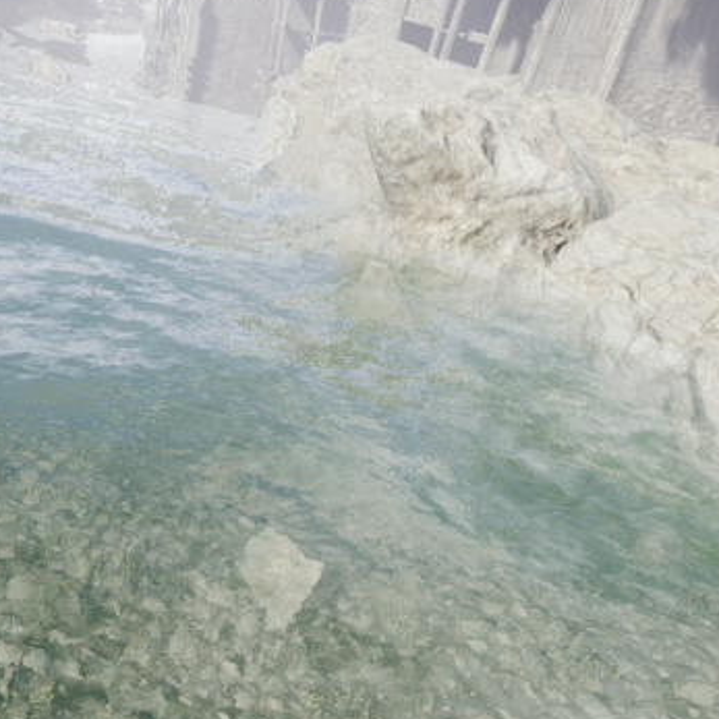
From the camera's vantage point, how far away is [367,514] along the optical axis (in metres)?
5.88

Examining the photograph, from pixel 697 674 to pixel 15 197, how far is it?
13839 mm

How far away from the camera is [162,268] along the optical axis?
11699 millimetres

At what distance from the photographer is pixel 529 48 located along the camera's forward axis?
29.8m

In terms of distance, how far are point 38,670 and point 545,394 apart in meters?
8.11

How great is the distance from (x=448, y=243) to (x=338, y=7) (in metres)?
45.9

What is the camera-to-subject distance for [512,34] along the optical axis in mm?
31433

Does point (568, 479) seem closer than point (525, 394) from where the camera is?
Yes

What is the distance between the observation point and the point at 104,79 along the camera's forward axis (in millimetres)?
34989

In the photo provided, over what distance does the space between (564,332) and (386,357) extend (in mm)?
2739

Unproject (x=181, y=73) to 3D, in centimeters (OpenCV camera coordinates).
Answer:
(-1110, -1700, 4272)

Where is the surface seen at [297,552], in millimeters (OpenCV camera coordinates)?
(-463, 1424, 4683)

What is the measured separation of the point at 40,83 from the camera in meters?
28.6

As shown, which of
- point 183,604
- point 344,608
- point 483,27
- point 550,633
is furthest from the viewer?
point 483,27

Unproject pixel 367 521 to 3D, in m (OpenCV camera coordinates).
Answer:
(0.06, 1.45, 5.75)

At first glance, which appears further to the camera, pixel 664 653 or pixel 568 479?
pixel 568 479

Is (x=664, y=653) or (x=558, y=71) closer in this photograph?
(x=664, y=653)

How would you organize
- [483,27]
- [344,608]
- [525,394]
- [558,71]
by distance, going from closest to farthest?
[344,608] < [525,394] < [558,71] < [483,27]

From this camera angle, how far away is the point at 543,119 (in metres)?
13.7

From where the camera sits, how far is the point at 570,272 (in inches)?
426

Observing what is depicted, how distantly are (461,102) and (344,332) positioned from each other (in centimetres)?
443

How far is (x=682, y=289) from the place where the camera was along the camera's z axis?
9.82 metres

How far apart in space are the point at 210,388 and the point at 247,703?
459 cm
